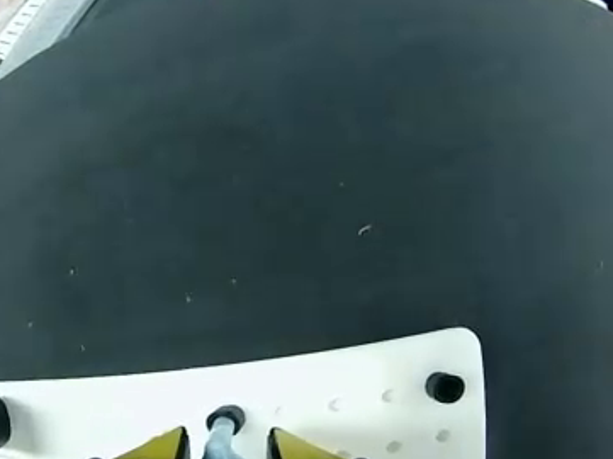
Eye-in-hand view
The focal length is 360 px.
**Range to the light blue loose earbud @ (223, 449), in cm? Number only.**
8.1

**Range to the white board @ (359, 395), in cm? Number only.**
11.8

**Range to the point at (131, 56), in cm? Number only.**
18.2

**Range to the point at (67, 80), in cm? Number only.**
18.2

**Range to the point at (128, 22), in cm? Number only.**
19.4

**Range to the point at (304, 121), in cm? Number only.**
16.1

